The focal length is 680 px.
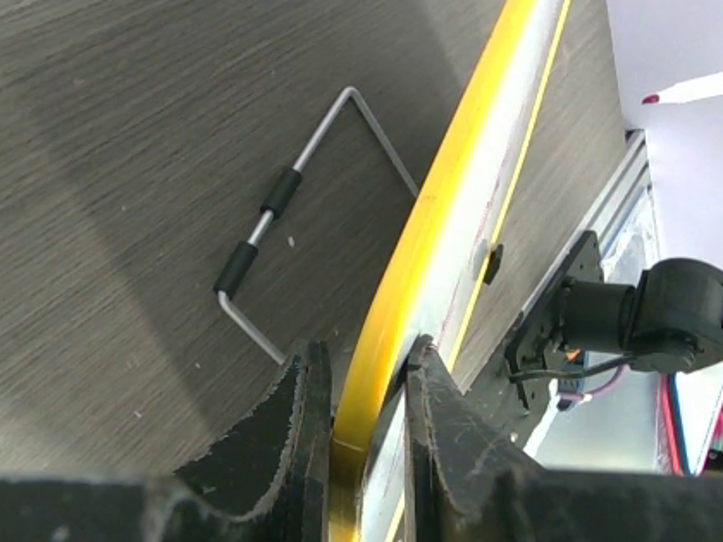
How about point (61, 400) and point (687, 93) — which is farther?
point (687, 93)

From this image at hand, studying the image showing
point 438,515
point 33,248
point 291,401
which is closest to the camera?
point 438,515

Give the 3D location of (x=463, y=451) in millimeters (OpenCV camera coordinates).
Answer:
(13, 23, 86)

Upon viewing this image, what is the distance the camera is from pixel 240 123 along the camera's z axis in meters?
0.314

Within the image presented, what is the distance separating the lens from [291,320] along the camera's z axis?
348 mm

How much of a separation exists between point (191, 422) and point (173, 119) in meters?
0.132

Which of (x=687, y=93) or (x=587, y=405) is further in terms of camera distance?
(x=587, y=405)

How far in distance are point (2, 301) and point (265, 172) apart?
0.439ft

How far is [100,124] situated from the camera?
0.260 metres

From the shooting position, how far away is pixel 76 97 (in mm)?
252

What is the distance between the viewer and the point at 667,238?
0.831 m

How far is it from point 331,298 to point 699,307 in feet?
1.014

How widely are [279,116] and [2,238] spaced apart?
144 mm

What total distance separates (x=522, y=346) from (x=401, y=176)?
8.09 inches

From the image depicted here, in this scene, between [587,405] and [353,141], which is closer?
[353,141]

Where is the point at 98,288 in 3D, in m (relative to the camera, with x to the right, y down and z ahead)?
(-0.102, 0.007, 0.264)

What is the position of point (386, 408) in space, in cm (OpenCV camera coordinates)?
(0.4, 2.3, 11.3)

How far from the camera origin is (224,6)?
0.302 m

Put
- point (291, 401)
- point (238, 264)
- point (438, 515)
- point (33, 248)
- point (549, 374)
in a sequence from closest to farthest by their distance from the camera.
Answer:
point (438, 515) < point (291, 401) < point (33, 248) < point (238, 264) < point (549, 374)

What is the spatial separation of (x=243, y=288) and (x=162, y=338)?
0.048 metres

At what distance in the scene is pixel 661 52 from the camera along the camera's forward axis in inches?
27.85

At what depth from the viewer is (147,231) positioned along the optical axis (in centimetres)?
27.9

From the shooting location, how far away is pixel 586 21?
637 millimetres
